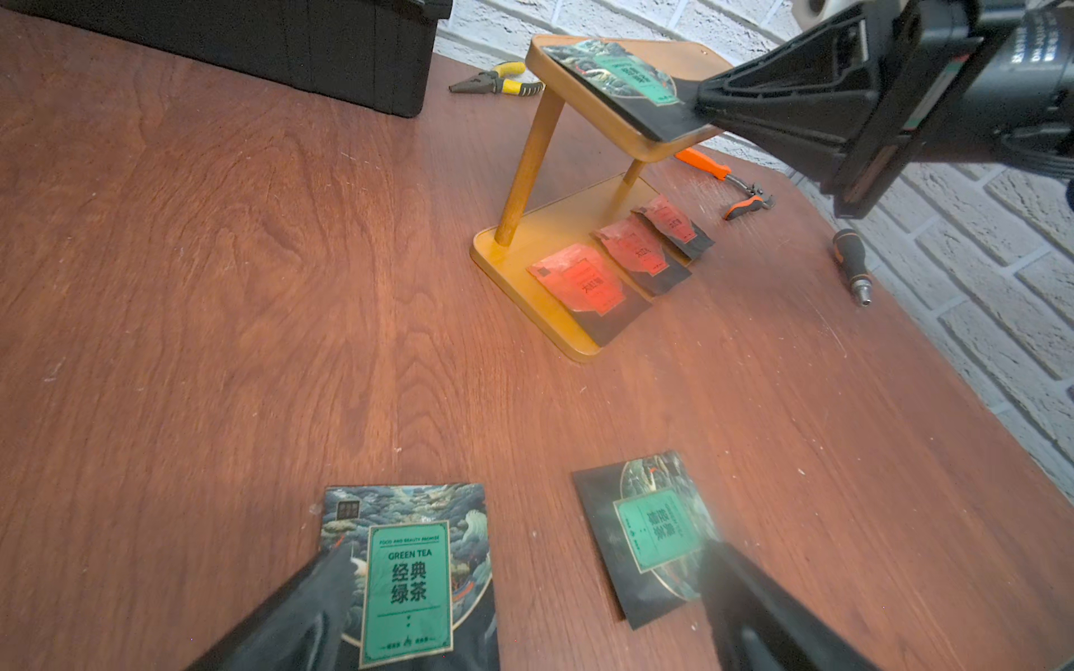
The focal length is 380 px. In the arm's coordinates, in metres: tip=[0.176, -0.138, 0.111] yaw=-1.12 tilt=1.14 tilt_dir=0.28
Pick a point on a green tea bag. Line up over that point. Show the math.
Green tea bag: pixel (410, 580)
Where the gripper would land: (450, 599)
Gap right in the image ≈ -0.019 m
Gap up in the image ≈ 0.007 m
Image right, in the arm's axes = (cos(yaw), sin(yaw)) = (cos(-1.12), sin(-1.12)) = (0.436, -0.900)
Image up, in the arm's axes = (-sin(yaw), cos(yaw)) = (0.900, 0.436)
Move = gap right × image right + gap up × image up = -0.019 × (0.436, -0.900) + 0.007 × (0.900, 0.436) = (-0.002, 0.020) m
New position = tip + move = (0.176, -0.138) + (-0.002, 0.020) = (0.174, -0.118) m
Distance to move = √((-0.002)² + 0.020²) = 0.02010 m
Lined up already (within 0.02 m)? 0.02010 ≥ 0.02, so no
